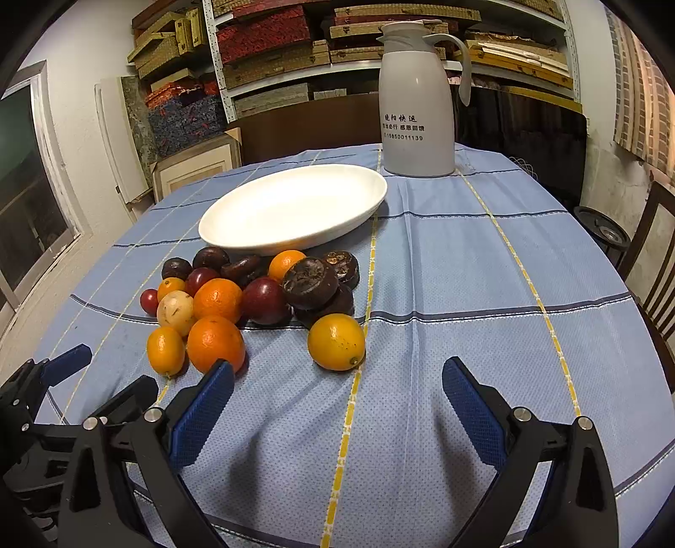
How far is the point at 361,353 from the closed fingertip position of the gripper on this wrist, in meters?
0.032

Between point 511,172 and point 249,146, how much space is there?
1184 millimetres

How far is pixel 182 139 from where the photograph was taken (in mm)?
1165

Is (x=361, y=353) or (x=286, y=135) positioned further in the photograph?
(x=286, y=135)

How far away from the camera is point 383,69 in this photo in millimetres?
331

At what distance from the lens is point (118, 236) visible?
1044 mm

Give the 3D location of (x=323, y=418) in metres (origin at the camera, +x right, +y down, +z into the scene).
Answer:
(-0.010, 0.080, 0.144)

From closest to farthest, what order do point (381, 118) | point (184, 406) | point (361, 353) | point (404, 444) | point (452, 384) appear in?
point (184, 406)
point (452, 384)
point (404, 444)
point (361, 353)
point (381, 118)

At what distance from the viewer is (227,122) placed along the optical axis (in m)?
1.117

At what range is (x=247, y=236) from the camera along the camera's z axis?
0.318 metres

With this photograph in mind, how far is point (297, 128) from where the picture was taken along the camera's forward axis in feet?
3.489

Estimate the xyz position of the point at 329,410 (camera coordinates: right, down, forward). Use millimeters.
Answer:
(-6, 76, 148)

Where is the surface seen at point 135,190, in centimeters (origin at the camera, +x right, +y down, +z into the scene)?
(-122.3, -58.4, 112.0)

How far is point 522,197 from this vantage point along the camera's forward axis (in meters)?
0.306

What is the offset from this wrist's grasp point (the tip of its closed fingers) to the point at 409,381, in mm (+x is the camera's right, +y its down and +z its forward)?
(44, 23, 25)

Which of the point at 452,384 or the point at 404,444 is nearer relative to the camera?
the point at 452,384

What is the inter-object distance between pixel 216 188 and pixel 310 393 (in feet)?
1.922

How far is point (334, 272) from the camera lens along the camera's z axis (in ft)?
0.614

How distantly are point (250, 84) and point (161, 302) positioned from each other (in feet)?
4.220

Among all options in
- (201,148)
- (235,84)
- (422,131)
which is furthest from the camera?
(201,148)

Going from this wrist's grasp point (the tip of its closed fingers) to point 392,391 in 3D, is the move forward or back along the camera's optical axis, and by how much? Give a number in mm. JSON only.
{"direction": "forward", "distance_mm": 22}

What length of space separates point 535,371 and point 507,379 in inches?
0.98

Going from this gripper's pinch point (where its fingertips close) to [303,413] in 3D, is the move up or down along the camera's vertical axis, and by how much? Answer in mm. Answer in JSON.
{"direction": "down", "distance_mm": 43}

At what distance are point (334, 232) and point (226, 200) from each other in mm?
229

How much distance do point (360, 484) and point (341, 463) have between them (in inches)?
0.68

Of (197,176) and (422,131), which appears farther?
(197,176)

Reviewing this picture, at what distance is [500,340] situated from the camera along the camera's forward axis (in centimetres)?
16.3
